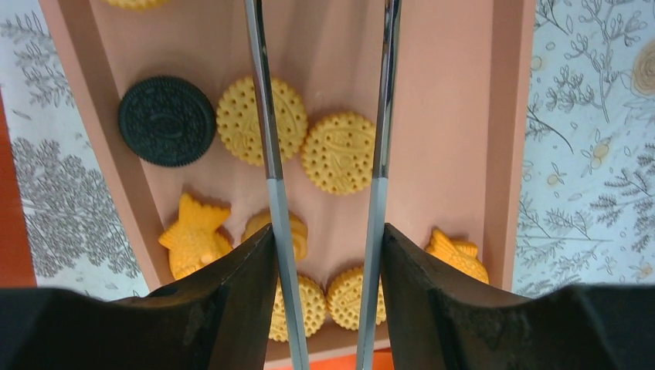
The lateral move that lines the hand up with the cookies @ x=338, y=153 is 5 millimeters right.
Along the tool axis, the cookies @ x=338, y=153 sits beyond the tool tip by 54 millimeters.
To center on the pink tray @ x=510, y=116, the arm must translate right.
